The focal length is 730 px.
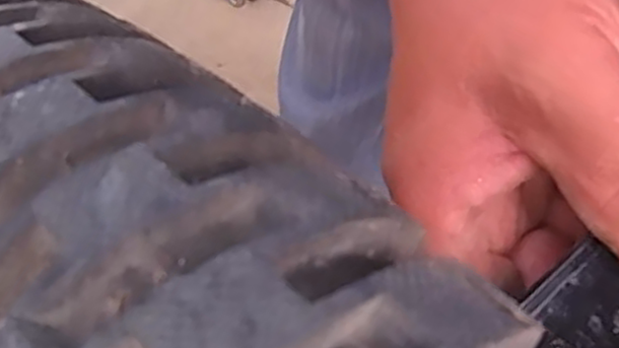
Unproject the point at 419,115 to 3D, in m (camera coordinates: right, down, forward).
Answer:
(0.030, -0.016, 0.211)

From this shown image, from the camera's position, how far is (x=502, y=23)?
197mm

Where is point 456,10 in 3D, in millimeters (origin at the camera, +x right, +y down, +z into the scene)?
(38, -43, 206)

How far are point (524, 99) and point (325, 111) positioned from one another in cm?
50.0

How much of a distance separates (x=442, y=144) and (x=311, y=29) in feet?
1.414

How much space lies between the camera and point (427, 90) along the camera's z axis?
0.209 m

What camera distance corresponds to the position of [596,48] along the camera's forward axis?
0.628ft

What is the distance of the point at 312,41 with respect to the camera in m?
0.634

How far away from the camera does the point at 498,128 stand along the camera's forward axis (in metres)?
0.207

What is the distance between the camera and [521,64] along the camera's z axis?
0.192m

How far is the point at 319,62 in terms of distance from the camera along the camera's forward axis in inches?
25.56

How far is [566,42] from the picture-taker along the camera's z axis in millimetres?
191

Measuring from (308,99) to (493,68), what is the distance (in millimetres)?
501

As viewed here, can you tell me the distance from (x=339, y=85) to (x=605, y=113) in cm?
48.5

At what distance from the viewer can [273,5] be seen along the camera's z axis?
1169mm

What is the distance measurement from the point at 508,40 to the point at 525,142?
0.090ft

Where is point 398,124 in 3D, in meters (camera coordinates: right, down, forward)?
(0.025, -0.014, 0.217)
